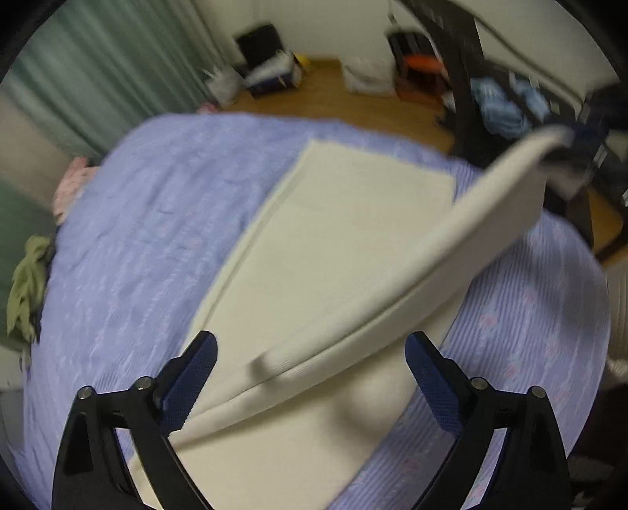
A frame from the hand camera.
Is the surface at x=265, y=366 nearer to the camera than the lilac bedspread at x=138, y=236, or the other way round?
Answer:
The surface at x=265, y=366
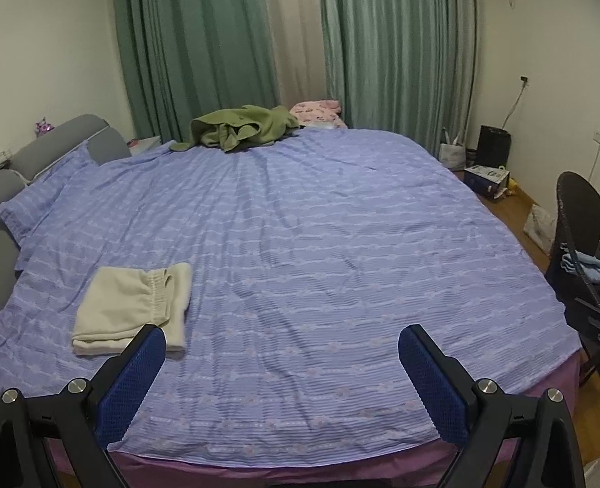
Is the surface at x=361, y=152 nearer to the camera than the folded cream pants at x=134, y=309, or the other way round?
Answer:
The folded cream pants at x=134, y=309
